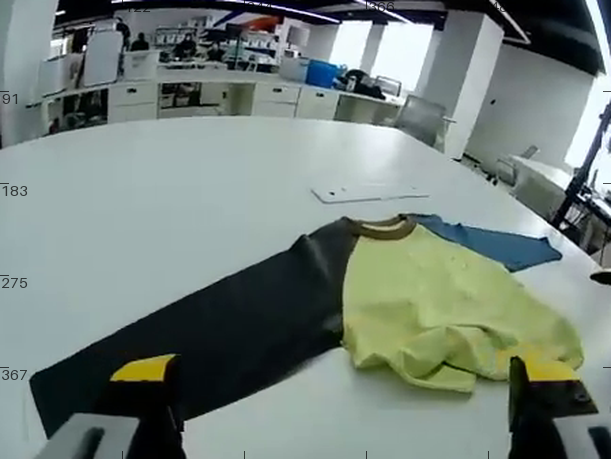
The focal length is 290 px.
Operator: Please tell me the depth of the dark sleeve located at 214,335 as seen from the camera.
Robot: Approx. 24.3 centimeters.
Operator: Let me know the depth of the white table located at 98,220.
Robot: Approx. 37.3 centimeters.
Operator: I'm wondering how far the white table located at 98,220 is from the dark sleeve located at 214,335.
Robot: Approx. 30.4 centimeters.
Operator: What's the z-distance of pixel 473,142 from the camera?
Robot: Approx. 434.1 centimeters.
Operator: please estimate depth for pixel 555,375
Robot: Approx. 5.8 centimeters.
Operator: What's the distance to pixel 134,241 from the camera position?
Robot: Approx. 34.9 centimeters.
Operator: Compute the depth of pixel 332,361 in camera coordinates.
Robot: Approx. 24.5 centimeters.
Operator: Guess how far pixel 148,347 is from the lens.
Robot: Approx. 21.9 centimeters.
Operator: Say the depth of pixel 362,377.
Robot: Approx. 23.2 centimeters.
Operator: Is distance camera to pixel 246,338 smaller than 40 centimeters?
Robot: Yes.
